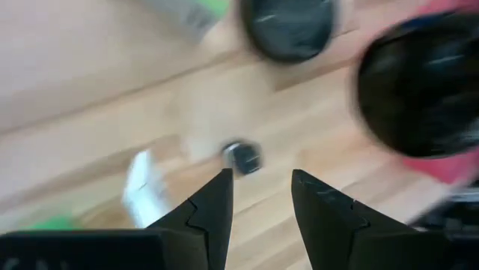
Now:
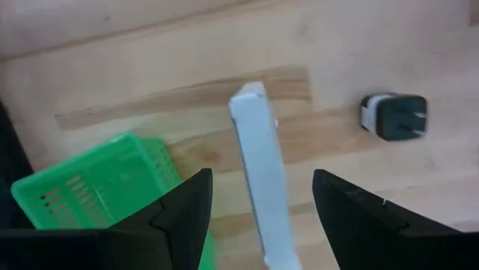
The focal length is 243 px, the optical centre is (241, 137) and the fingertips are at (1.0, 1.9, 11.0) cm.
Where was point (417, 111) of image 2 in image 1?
[251, 155]
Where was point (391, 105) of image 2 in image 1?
[239, 151]
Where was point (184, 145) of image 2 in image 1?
[91, 213]
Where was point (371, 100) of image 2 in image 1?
[228, 149]
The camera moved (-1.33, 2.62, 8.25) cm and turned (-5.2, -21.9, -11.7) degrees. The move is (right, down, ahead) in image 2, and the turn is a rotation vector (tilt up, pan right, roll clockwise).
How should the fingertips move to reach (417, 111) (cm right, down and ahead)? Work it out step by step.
Match in image 1: (251, 155)
Lens distortion: small
Without the rotation = (251, 155) rotated by (5.2, 21.9, 11.7) degrees = (348, 145)
Parallax in x = 348 - 417 = -69 px
Pixels from centre = 348 - 241 = 107 px
Depth = (focal length * move right - pixels from centre * move ahead) / parallax = (243 * (-1.33) - 107 * 8.25) / (-69) = (-323.19 - 882.75) / (-69) = -1205.94 / (-69) = 17.5 cm
Right of the camera = (x - centre x) * depth / focal length = (417 - 241) * 17.5 / 243 = 12.7 cm
Down from the camera = (y - centre y) * depth / focal length = (111 - 137) * 17.5 / 243 = -1.9 cm
From the fingertips = (right, down, depth) - fingertips = (12.7, -1.9, 17.5) - (1.0, 1.9, 11.0) = (11.7, -3.8, 6.5) cm
Would the fingertips close on that exact spot? no
